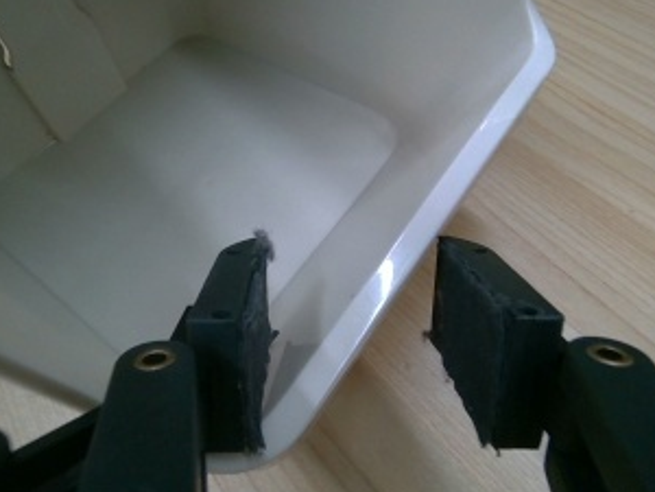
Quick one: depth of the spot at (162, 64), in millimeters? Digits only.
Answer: 226
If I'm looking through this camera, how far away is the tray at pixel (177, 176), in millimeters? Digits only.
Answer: 194
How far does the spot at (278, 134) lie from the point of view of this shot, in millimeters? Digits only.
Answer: 201
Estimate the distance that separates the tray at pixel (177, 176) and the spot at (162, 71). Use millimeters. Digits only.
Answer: 65
